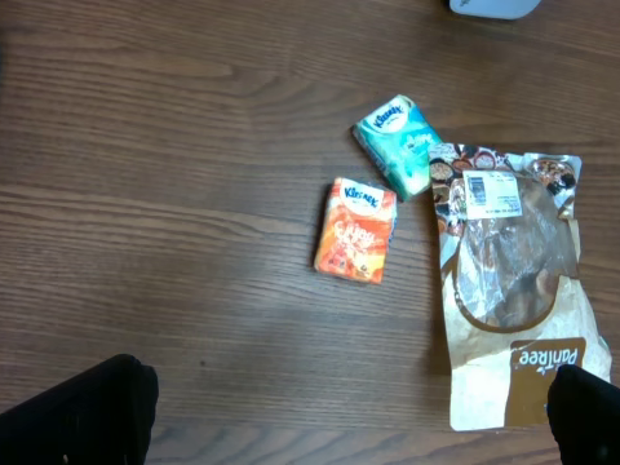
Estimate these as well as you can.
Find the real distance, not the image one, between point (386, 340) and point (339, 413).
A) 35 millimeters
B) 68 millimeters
B) 68 millimeters
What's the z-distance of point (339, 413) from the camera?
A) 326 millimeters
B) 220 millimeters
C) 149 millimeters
A) 326 millimeters
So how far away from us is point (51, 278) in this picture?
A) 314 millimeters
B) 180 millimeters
A) 314 millimeters
